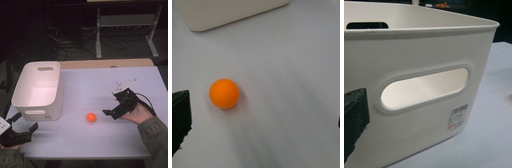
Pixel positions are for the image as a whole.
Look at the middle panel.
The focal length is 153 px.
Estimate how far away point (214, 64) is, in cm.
25.5
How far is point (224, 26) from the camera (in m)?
0.303
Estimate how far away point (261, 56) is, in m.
0.264
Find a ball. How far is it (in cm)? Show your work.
Pixel: (224, 93)
Opposite edges: (209, 93), (239, 93)
Span in the image = 239 - 209 = 30 px
True span: about 3.8 cm
Depth = focal length * true span / span in the image = 153 * 3.8 / 30 = 19.4 cm
